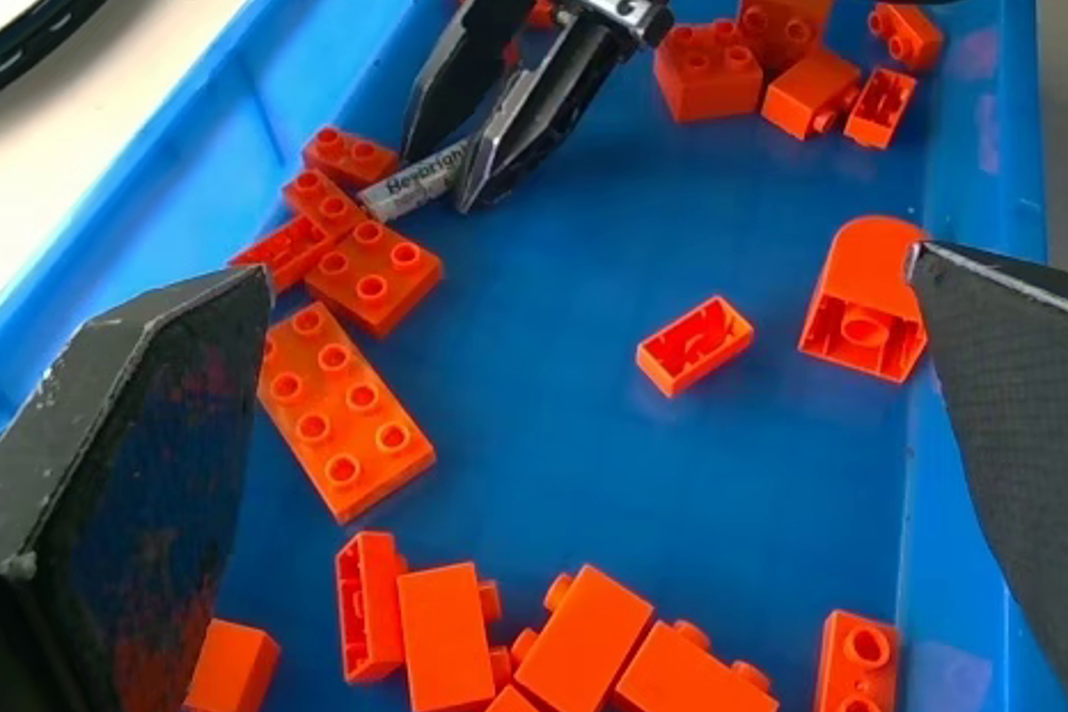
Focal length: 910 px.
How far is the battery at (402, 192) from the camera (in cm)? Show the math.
Real span ≈ 3.5 cm
Edges: (367, 210), (463, 162)
Apparent span = √((463 - 367)² + (210 - 162)²) = 107 px
Depth = focal length × real span / apparent span = 910 × 3.5 / 107 = 29.8 cm
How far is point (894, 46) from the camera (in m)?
0.324
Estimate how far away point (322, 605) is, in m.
0.215
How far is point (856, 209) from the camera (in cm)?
28.4
